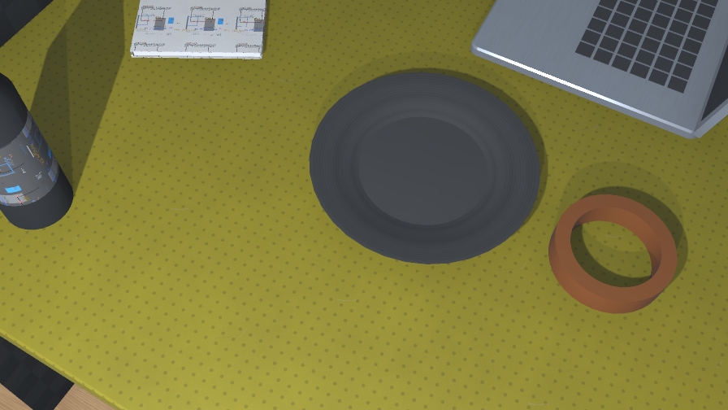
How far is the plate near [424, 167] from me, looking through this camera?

69.2 centimetres

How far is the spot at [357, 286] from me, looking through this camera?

63.3 centimetres

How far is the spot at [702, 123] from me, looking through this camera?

70.1 centimetres

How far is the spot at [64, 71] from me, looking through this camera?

74.4 centimetres

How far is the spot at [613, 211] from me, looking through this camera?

65.8 centimetres

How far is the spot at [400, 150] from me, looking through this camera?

70.1 centimetres

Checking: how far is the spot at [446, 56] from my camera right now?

76.8 centimetres

